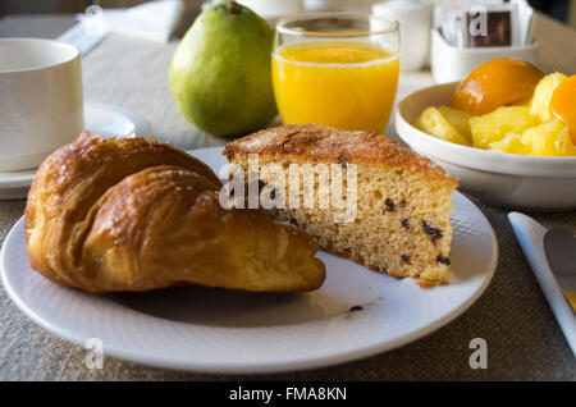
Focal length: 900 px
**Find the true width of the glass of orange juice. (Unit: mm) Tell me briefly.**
Close to 75mm.

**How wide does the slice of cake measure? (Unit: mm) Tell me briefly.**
Somewhere near 59mm.

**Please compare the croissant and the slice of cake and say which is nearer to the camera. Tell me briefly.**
The croissant, it seems.

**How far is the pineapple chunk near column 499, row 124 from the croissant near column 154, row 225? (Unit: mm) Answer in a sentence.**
They're about 206mm apart.

